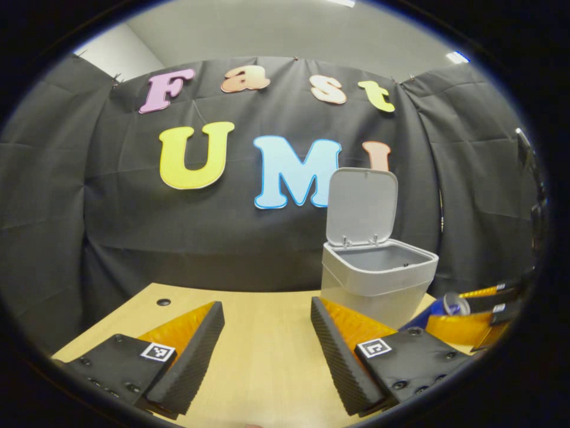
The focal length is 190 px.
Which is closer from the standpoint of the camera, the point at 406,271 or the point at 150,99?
the point at 406,271

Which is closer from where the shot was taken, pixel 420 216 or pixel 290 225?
pixel 290 225

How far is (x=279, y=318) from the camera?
1.918ft

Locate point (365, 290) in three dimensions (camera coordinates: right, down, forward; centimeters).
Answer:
(15.2, 15.6, 30.0)

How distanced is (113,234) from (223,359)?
912mm

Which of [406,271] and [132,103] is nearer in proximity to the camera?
[406,271]

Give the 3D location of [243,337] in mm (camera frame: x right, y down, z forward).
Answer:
(-115, 428, 455)

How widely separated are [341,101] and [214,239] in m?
1.07

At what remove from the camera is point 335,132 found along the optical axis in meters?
0.87

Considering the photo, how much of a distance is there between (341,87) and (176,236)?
1329 mm

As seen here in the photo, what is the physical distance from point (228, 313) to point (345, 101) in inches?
51.95

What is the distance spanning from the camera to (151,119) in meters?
0.73

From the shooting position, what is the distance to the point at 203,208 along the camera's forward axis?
78.2 cm

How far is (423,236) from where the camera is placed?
940 mm

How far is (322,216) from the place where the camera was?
0.85 meters

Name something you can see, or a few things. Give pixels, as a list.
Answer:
- can [445, 307]
- pale wooden table [264, 368]

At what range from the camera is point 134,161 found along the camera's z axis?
0.72m

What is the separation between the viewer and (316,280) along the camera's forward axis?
2.787 ft
